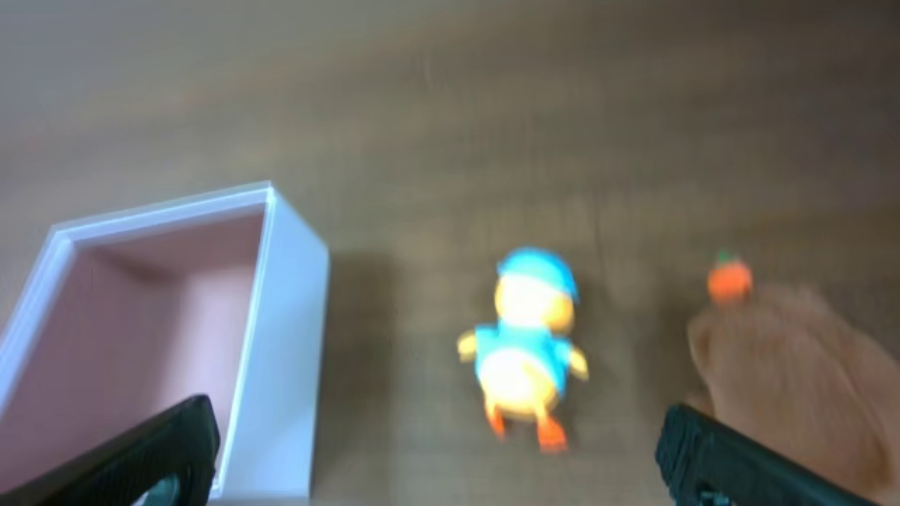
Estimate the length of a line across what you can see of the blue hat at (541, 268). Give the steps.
True span ≈ 4.5 cm
Opposite edges: (507, 257), (574, 279)
Span in the image = √((574 − 507)² + (279 − 257)²) = 71 px
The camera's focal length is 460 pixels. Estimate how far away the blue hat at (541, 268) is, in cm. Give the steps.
Depth = focal length × true span / span in the image = 460 × 4.5 / 71 = 29.2 cm
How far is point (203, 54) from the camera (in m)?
0.61
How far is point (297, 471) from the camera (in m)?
0.29
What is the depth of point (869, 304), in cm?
27.8
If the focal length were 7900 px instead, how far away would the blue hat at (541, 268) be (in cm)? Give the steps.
Depth = focal length × true span / span in the image = 7900 × 4.5 / 71 = 500.7 cm
